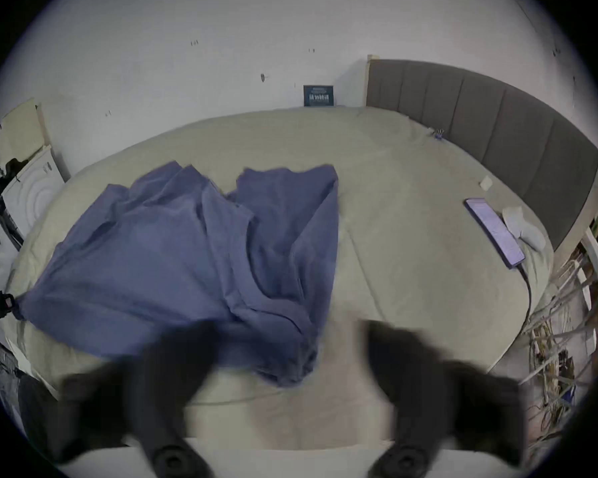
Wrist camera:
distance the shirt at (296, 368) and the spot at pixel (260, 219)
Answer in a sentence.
The Euclidean distance from the shirt at (296, 368) to the spot at pixel (260, 219) measures 0.190 meters.

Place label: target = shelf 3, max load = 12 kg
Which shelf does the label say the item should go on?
Shelf 3

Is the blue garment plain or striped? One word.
plain

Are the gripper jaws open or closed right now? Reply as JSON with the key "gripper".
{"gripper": "open"}

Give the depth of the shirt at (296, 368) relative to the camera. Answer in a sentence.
The shirt at (296, 368) lies at roughly 0.146 meters from the camera.

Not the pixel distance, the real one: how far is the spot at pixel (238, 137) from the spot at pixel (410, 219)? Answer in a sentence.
The distance from the spot at pixel (238, 137) to the spot at pixel (410, 219) is 0.498 meters.

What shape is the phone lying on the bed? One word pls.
rectangular

